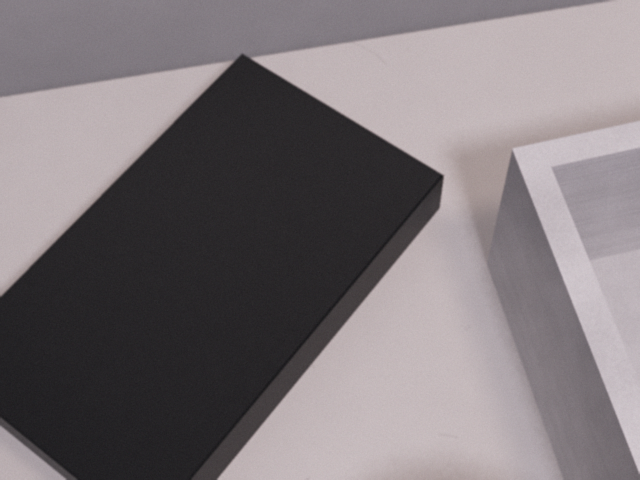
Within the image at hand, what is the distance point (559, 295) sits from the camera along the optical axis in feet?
1.064

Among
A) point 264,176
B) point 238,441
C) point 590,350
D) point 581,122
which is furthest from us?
point 581,122

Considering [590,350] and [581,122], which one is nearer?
[590,350]

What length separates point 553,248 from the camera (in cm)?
32.2

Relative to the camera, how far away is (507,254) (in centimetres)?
37.2

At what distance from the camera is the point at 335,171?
0.397m

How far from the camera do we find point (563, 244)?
0.323 metres

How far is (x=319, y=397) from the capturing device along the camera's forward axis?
381 millimetres

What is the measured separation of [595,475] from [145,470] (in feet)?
0.448

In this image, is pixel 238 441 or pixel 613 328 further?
pixel 238 441

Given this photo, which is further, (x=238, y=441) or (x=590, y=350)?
(x=238, y=441)

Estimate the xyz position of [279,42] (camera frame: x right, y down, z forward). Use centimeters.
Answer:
(-2.1, -10.3, 57.7)

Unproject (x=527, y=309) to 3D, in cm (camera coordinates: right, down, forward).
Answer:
(6.8, 2.3, 36.3)

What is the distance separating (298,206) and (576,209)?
0.095 m

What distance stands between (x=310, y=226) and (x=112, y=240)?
6.9 centimetres

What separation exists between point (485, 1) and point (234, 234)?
0.839 ft

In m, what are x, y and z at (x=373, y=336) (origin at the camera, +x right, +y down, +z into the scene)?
(0.019, 0.034, 0.392)

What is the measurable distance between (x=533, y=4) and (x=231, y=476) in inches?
13.00

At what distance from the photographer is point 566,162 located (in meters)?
0.336

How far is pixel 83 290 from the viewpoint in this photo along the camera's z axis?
37.6 centimetres

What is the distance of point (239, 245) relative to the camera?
0.383 m

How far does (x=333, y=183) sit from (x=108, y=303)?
89 mm

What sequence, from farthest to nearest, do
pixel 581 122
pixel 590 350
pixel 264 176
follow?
pixel 581 122
pixel 264 176
pixel 590 350
